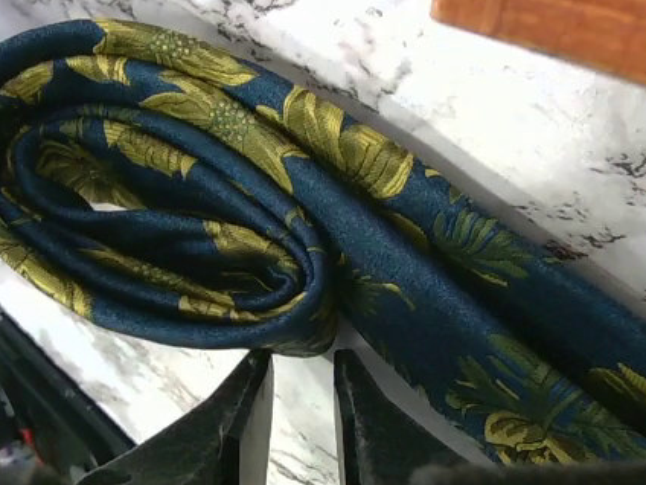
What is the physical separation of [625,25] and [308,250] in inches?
3.15

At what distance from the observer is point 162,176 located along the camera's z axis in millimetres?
130

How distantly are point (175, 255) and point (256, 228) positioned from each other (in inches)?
0.78

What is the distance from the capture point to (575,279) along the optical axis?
0.325 feet

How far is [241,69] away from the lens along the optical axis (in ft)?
0.403

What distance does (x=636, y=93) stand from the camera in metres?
0.088

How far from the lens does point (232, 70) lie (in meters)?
0.123

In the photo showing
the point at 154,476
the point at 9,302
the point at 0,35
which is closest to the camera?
the point at 154,476

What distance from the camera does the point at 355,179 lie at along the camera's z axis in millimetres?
115

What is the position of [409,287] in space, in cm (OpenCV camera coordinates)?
(1.6, 0.8, 11.1)

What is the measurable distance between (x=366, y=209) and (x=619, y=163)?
0.143 feet

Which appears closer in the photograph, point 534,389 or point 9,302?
point 534,389

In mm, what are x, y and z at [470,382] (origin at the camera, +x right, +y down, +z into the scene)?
(28, 26, 110)

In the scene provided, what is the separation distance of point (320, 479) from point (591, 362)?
0.341ft

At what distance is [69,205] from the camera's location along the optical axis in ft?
0.433

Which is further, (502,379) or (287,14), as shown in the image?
(287,14)

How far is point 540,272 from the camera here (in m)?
0.101

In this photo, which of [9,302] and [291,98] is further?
[9,302]

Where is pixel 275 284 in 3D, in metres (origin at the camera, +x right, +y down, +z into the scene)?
(-0.010, 0.009, 0.129)

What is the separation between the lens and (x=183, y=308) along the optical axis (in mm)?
121

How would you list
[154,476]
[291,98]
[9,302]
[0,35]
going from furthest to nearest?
1. [9,302]
2. [0,35]
3. [291,98]
4. [154,476]

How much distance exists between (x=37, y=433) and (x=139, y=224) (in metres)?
0.266

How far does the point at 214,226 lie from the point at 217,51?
0.117 feet
